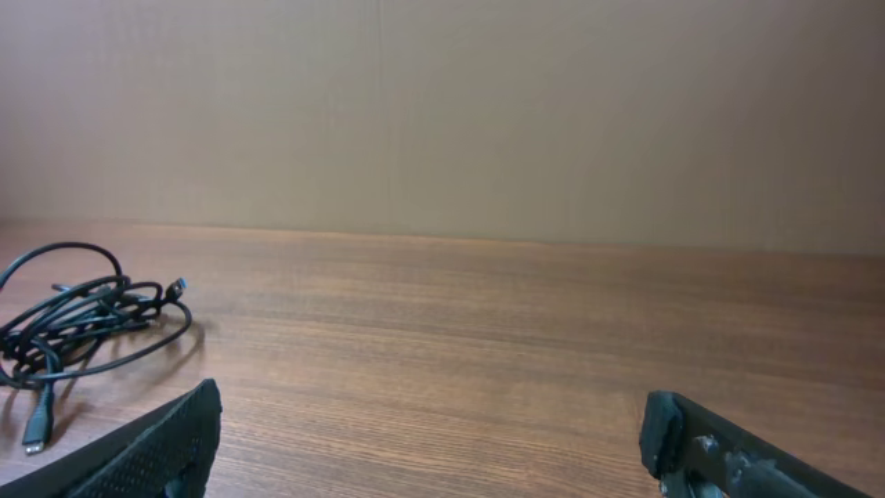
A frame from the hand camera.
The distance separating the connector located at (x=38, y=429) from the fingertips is 39 cm.
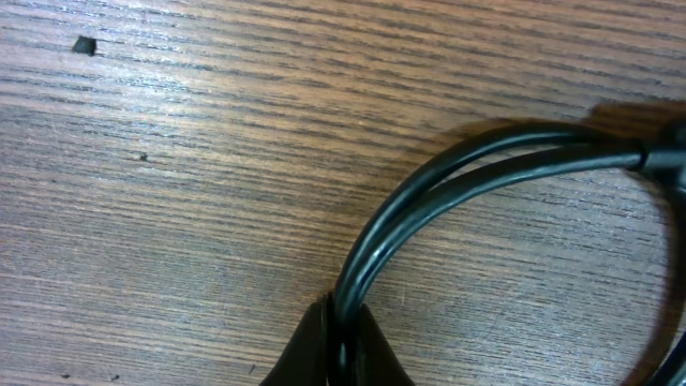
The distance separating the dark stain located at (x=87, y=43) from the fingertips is 9 cm.
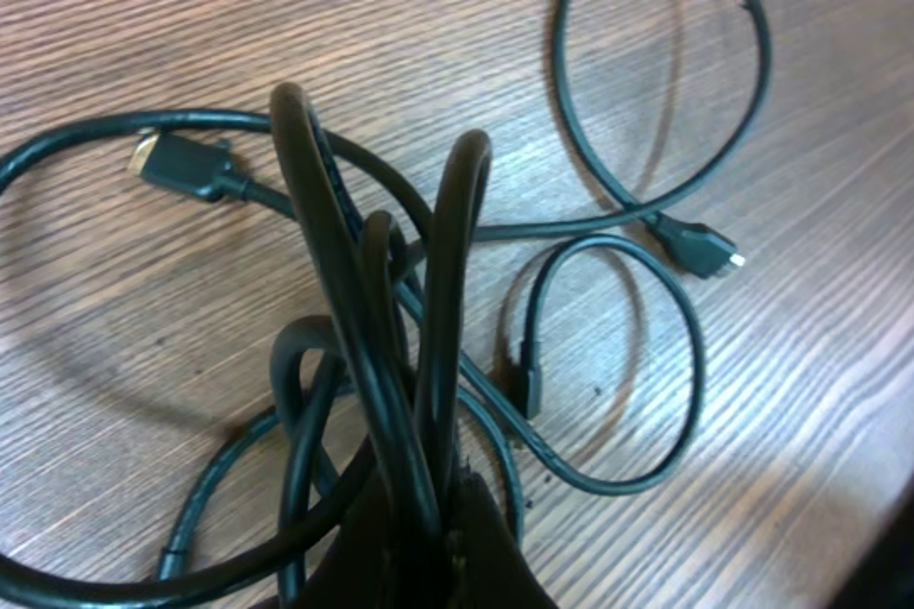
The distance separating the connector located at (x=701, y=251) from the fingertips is 20 cm.
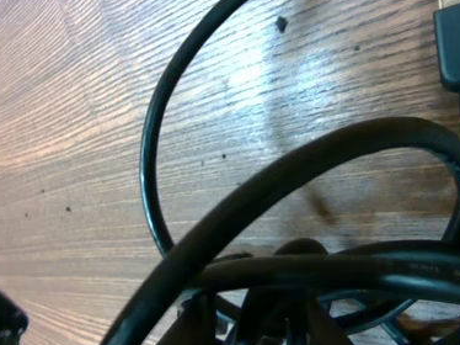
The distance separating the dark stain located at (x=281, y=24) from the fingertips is 10 cm.
